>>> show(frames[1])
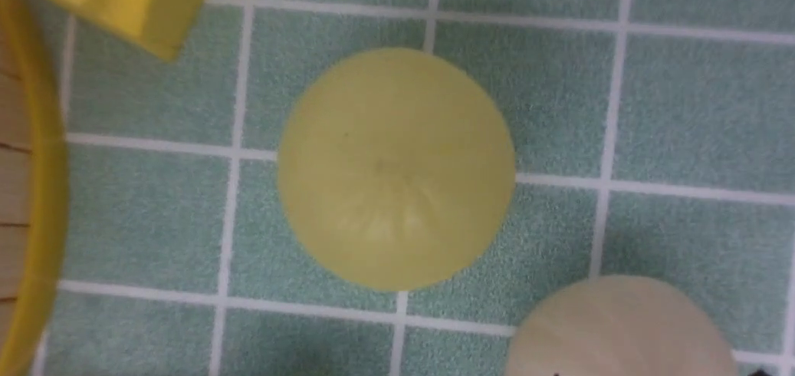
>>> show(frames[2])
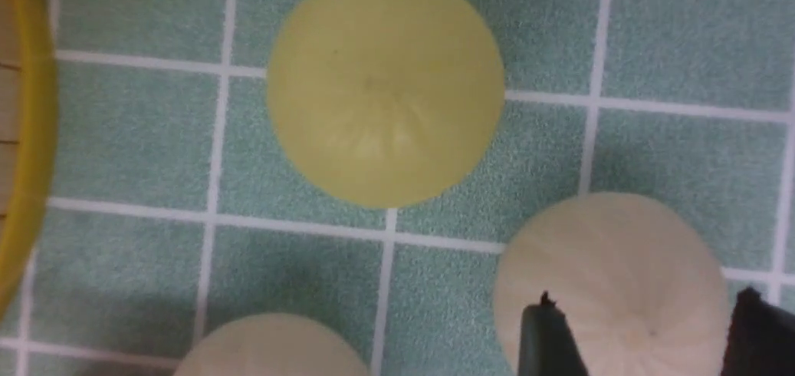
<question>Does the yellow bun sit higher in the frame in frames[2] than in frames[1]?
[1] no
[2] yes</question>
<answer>2</answer>
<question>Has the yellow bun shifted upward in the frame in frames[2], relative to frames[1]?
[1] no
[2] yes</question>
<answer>2</answer>
